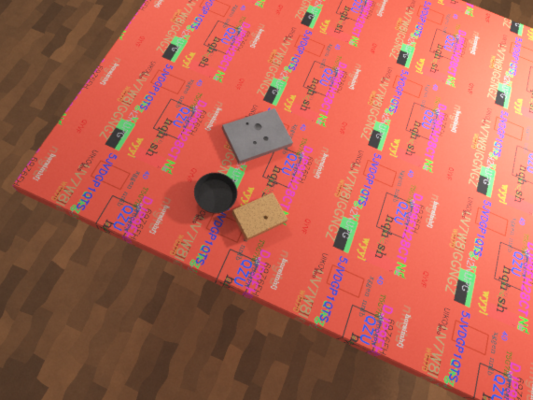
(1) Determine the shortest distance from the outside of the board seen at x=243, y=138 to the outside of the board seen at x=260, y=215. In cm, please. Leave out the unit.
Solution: 7.0
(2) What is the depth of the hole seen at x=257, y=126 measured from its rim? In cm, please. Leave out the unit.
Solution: 0.5
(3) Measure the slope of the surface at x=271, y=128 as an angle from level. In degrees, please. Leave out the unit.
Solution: 0
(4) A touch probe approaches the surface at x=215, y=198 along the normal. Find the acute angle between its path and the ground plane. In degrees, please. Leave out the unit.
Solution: 90
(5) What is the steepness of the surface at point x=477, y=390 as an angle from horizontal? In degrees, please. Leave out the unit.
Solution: 0
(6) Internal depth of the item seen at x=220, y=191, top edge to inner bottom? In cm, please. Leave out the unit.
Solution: 1.5
